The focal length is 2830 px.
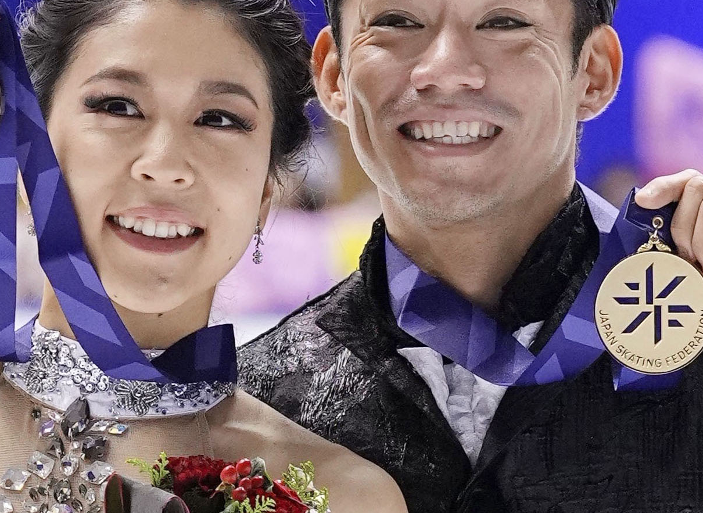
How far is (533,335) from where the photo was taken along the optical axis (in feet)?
16.5

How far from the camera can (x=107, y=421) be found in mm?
4468

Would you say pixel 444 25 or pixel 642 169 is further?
pixel 642 169

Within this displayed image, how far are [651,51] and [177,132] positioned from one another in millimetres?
4436

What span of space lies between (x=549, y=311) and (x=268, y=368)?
535 millimetres

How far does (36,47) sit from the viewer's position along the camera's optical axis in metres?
4.88

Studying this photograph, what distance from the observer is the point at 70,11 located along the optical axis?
477 centimetres

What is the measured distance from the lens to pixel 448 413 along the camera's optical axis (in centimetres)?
499

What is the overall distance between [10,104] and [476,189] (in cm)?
94

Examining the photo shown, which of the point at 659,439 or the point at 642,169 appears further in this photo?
the point at 642,169

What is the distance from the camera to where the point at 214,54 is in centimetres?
456

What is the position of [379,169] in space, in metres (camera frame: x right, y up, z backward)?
(0.05, 0.15, -5.02)

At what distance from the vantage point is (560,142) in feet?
16.7

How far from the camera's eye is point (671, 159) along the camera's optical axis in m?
8.96

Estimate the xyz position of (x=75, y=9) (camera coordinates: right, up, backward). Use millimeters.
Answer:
(-463, 416, -4751)

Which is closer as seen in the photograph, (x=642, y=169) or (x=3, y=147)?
(x=3, y=147)

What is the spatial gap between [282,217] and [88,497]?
4581 millimetres

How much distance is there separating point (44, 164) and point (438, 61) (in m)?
0.74

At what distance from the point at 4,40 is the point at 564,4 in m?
1.19

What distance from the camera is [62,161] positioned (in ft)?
14.8

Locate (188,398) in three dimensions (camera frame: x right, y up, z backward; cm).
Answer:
(-26, -23, -457)
